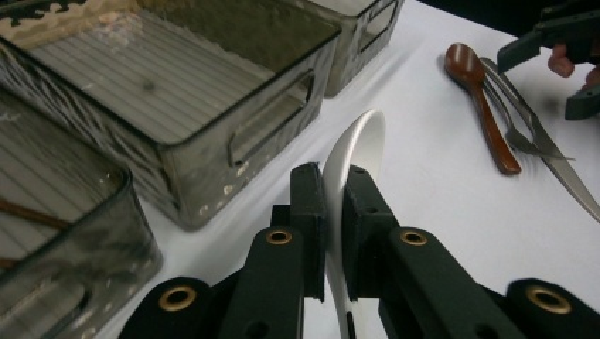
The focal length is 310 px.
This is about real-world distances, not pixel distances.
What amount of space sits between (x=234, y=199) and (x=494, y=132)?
0.236 meters

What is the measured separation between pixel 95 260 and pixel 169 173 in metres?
0.044

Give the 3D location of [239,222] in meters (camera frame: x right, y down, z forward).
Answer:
(-0.038, 0.033, 0.193)

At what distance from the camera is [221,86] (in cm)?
26.9

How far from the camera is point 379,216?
0.252 feet

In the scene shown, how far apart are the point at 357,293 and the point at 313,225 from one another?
22 millimetres

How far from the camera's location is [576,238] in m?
0.221

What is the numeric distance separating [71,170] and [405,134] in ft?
0.795

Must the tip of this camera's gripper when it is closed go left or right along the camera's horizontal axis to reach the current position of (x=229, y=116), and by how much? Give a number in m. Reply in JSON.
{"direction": "left", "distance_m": 0.042}

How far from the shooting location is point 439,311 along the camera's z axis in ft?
0.162

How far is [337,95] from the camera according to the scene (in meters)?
0.287

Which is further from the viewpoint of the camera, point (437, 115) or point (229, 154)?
point (437, 115)

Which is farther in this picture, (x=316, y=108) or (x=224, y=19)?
(x=224, y=19)

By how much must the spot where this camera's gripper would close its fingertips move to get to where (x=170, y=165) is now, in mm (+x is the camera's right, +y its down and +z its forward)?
(-66, -9, 21)

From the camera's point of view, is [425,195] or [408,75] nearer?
[425,195]

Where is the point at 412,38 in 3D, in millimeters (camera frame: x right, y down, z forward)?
(138, -161, 375)

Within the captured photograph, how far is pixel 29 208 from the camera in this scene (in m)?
0.174

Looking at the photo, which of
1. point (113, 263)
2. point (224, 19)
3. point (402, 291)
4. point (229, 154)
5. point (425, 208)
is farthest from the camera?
point (224, 19)

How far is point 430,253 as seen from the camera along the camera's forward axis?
0.212 ft

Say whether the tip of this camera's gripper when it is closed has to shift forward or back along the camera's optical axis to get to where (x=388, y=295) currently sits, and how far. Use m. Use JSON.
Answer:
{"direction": "back", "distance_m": 0.041}

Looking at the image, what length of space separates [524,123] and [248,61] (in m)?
0.273

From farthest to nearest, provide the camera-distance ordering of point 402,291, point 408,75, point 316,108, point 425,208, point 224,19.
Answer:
point 408,75 > point 224,19 > point 316,108 > point 425,208 > point 402,291

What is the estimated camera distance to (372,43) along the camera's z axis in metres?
0.295

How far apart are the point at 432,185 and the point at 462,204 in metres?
0.024

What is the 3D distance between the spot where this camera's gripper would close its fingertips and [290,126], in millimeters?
116

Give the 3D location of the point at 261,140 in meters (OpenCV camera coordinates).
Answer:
(-0.025, -0.018, 0.194)

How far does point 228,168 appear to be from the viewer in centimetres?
17.4
